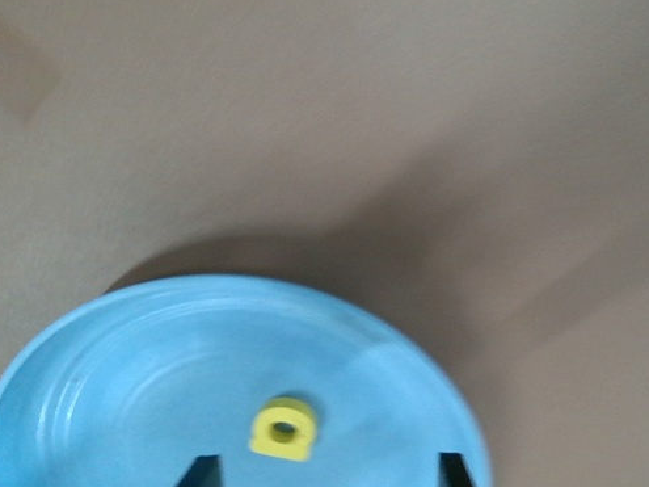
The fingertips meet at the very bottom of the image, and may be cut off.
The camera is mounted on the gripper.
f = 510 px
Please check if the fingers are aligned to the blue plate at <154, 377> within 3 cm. No
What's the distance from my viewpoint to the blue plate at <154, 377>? 20.3 cm
